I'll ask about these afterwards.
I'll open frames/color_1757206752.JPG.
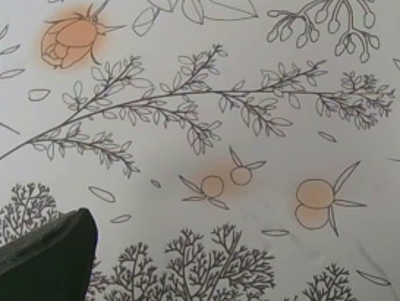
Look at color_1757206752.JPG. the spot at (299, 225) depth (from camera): 165 mm
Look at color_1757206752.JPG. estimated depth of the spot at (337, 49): 176 mm
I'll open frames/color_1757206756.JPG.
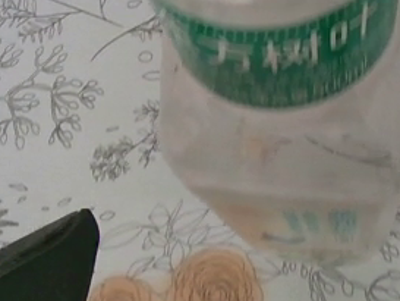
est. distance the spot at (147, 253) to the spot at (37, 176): 65 mm
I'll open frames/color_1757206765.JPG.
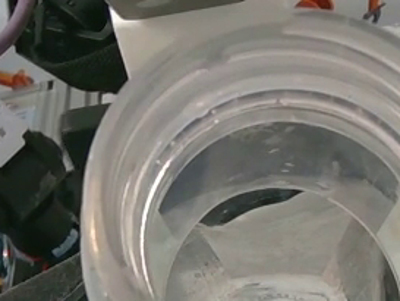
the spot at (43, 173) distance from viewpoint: 573 mm
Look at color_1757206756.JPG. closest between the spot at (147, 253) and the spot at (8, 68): the spot at (147, 253)
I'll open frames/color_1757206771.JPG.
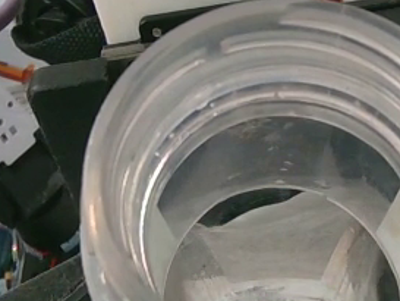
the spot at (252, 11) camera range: 96 mm
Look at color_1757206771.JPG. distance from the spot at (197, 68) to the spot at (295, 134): 23 mm
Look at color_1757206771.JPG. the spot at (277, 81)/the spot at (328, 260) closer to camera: the spot at (277, 81)
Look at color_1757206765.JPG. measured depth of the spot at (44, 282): 101 mm
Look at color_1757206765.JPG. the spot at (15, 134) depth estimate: 547 mm
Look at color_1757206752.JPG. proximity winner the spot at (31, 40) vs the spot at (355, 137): the spot at (355, 137)
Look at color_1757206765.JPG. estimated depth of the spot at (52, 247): 629 mm
